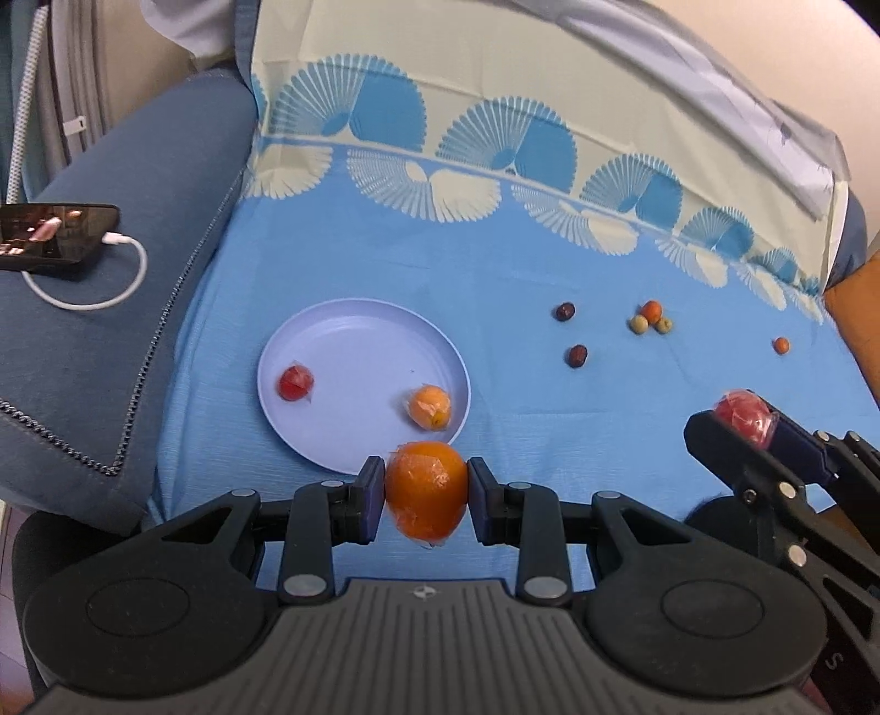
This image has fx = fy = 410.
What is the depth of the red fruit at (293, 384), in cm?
36.9
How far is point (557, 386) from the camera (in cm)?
45.4
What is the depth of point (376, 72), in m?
0.537
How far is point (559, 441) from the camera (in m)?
0.407
